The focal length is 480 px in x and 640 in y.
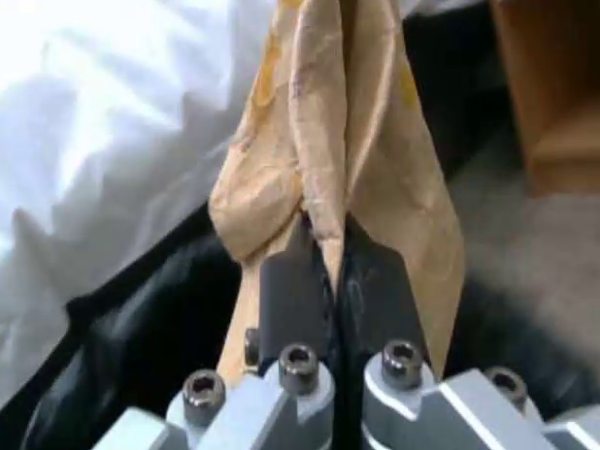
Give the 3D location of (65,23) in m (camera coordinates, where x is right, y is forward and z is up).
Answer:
(-0.236, 0.469, 0.153)

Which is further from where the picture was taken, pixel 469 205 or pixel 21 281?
pixel 469 205

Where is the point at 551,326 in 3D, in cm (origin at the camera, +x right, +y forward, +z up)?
(33.4, 64.1, -10.1)

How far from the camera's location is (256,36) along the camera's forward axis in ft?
1.904

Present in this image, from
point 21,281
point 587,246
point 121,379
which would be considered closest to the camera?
point 121,379

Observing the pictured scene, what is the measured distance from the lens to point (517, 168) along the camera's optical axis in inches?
39.35

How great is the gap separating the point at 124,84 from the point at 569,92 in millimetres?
815

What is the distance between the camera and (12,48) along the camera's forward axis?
0.440 metres

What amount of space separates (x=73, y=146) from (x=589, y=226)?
74.2cm

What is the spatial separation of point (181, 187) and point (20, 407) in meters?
0.241

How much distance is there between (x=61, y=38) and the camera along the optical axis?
46.5 centimetres

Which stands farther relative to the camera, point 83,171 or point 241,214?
point 83,171

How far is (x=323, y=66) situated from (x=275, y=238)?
0.141 ft

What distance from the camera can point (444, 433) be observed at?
0.080 meters

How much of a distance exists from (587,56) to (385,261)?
103.0 cm

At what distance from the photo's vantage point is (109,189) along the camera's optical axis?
480 millimetres

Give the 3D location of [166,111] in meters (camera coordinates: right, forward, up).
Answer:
(-0.146, 0.515, 0.094)

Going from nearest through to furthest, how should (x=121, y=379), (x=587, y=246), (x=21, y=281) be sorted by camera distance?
(x=121, y=379) < (x=21, y=281) < (x=587, y=246)

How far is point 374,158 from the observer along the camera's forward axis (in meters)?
0.142

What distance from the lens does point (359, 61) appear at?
0.472 ft

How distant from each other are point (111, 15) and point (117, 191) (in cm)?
14.0

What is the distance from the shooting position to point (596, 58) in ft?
3.196

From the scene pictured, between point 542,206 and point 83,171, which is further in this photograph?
point 542,206
